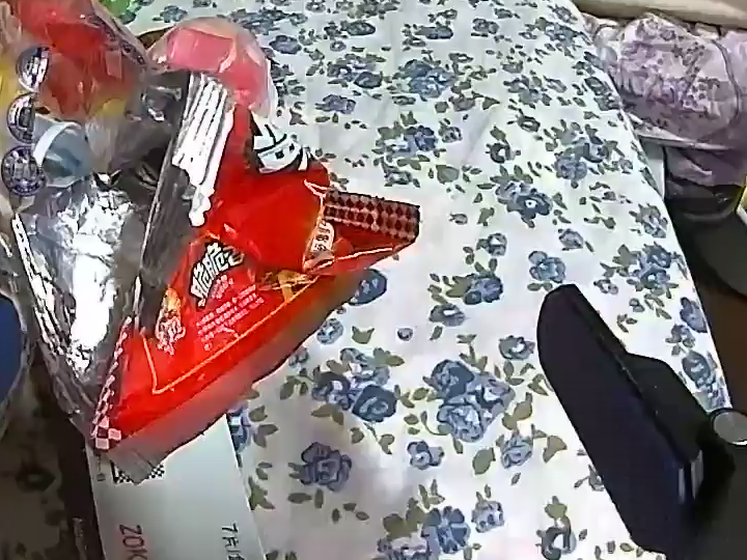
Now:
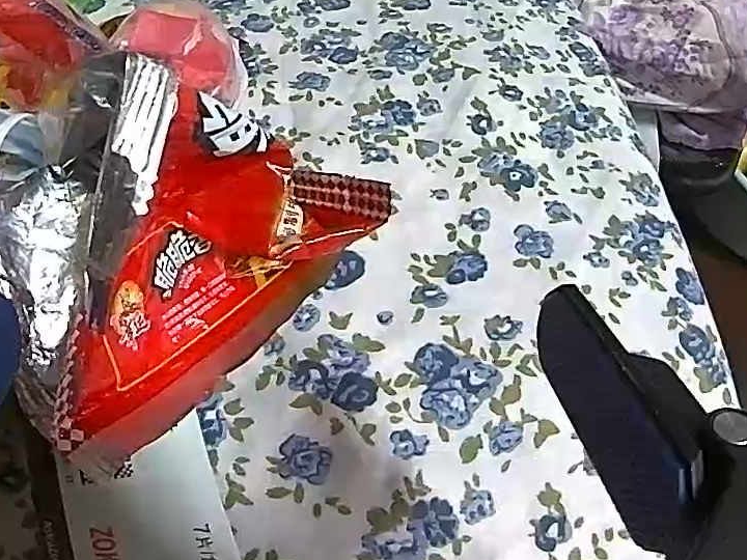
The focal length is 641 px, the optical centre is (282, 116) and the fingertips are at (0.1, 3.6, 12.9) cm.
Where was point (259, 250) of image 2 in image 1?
[292, 264]
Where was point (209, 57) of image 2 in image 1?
[243, 76]
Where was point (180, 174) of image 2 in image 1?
[223, 188]
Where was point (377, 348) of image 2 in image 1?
[396, 363]
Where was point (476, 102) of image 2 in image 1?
[495, 131]
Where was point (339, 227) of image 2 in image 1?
[368, 246]
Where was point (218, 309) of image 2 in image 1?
[248, 319]
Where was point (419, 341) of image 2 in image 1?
[437, 358]
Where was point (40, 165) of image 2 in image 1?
[82, 173]
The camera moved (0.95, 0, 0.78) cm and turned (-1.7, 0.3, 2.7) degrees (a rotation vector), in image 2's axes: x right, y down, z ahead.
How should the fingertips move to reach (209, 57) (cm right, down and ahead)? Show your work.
In image 1: (243, 76)
Lens distortion: small
Corrected for the turn = (243, 76) rotated by (1.7, -0.3, -2.7) degrees = (237, 59)
Parallax in x = 237 - 209 = 28 px
Pixels from centre = 237 - 282 = -45 px
Depth = (focal length * move right - pixels from centre * move ahead) / parallax = (641 * 0.95 - (-45) * 0.78) / 28 = (608.95 - (-35.1)) / 28 = 644.05 / 28 = 23.0 cm
Right of the camera = (x - centre x) * depth / focal length = (209 - 282) * 23.0 / 641 = -2.6 cm
Down from the camera = (y - centre y) * depth / focal length = (57 - 116) * 23.0 / 641 = -2.1 cm
Offset = (right, down, depth) - fingertips = (-2.6, -2.1, 23.0) - (0.1, 3.6, 12.9) = (-2.7, -5.7, 10.1) cm
Between the fingers? no
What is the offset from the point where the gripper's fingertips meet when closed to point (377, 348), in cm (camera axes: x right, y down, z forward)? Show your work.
In image 1: (396, 363)
Lens distortion: too large to triangulate
Depth by eye ~ 17.6 cm
Right of the camera ~ 2.7 cm
Down from the camera ~ 6.8 cm
Offset = (right, down, depth) - fingertips = (2.7, 6.8, 17.6) - (0.1, 3.6, 12.9) = (2.6, 3.2, 4.7) cm
Between the fingers? no
